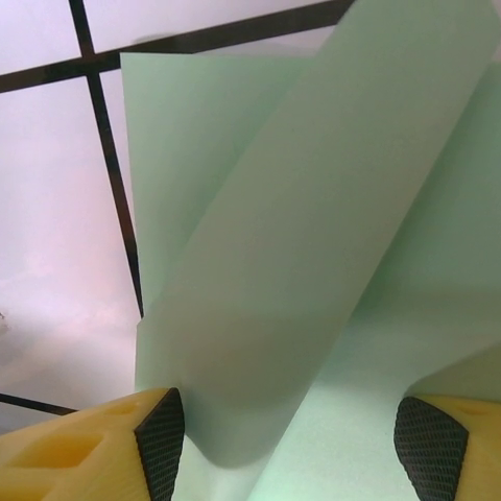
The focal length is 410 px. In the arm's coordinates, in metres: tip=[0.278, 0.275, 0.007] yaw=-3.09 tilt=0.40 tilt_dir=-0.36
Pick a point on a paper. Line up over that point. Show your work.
Paper: at (278, 261)
Going straight down, the gripper lands at: (300, 407)
Error right in the image ≈ -0.003 m
Error up in the image ≈ 0.035 m
Image right, in the arm's axes = (cos(yaw), sin(yaw)) = (cos(-3.09), sin(-3.09)) = (-0.999, -0.052)
Image up, in the arm's axes = (-sin(yaw), cos(yaw)) = (0.052, -0.999)
Move = error right * image right + error up * image up = -0.003 * (-0.999, -0.052) + 0.035 * (0.052, -0.999) = (0.005, -0.035) m
New position = tip + move = (0.278, 0.275) + (0.005, -0.035) = (0.283, 0.240) m
Length of the move = sqrt(0.005^2 + (-0.035)^2) = 0.035 m
Already lined up (within 0.02 m)? 0.035 >= 0.02, so no
